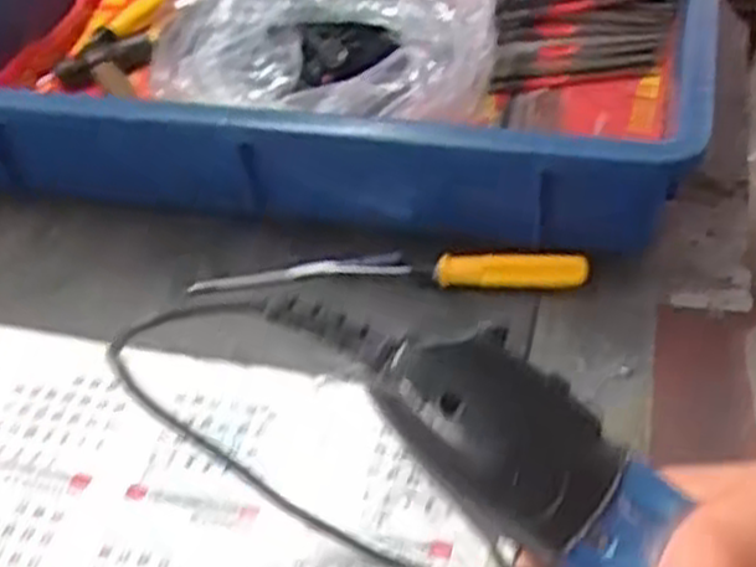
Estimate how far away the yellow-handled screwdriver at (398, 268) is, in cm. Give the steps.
Edges: (196, 281), (588, 278)
Real size across the view ≈ 19.4 cm
Size in the image = √((588 - 196)² + (281 - 278)²) = 392 px
Focal length ≈ 960 px
Depth = focal length × real size / size in the image = 960 × 19.4 / 392 = 47.5 cm
